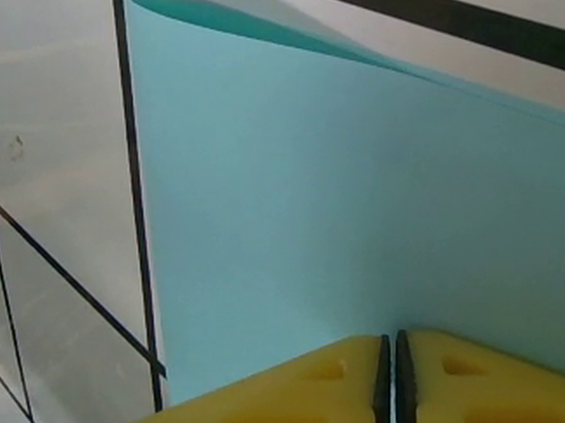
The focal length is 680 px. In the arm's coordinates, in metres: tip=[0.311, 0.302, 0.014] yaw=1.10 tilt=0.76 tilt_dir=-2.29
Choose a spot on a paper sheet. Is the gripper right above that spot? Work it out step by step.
Paper sheet: pixel (434, 213)
Going straight down, the gripper lands at: (406, 360)
Offset right in the picture ≈ 0.007 m
Offset up in the picture ≈ 0.025 m
Picture right, in the arm's axes = (cos(yaw), sin(yaw)) = (cos(1.10), sin(1.10)) = (0.454, 0.891)
Picture up, in the arm's axes = (-sin(yaw), cos(yaw)) = (-0.891, 0.454)
Move = offset right × picture right + offset up × picture up = 0.007 × (0.454, 0.891) + 0.025 × (-0.891, 0.454) = (-0.019, 0.018) m
Target = tip + move = (0.311, 0.302) + (-0.019, 0.018) = (0.292, 0.320) m
Distance to move = √((-0.019)² + 0.018²) = 0.026 m
Lined up (within 0.02 m)? 0.026 ≥ 0.02, so no
